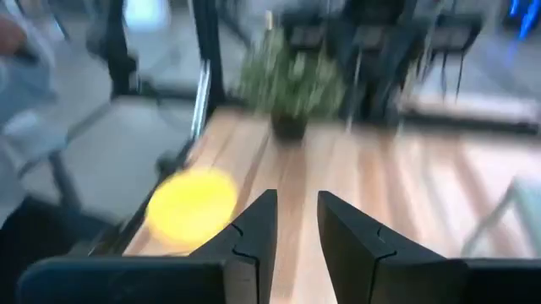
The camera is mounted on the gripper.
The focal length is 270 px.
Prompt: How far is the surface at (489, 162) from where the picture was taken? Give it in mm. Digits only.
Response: 519

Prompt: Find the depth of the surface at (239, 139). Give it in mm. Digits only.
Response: 569

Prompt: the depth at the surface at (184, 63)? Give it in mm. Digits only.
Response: 726

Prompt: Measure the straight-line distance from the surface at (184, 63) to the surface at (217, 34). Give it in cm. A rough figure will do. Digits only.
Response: 19

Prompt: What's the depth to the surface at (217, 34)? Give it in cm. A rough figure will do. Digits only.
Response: 57

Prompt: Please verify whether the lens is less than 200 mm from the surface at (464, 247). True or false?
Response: false

